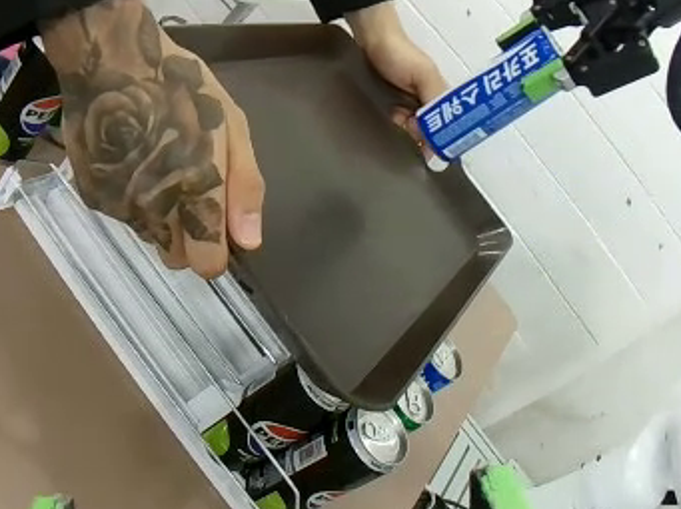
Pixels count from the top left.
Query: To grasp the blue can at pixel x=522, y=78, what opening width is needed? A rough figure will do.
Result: The estimated width of the blue can at pixel x=522, y=78 is 4 centimeters.
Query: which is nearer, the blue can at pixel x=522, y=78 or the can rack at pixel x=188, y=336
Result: Of the blue can at pixel x=522, y=78 and the can rack at pixel x=188, y=336, the camera is closer to the blue can.
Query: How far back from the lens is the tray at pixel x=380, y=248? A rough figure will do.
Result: The distance between the lens and the tray at pixel x=380, y=248 is 60 centimeters.
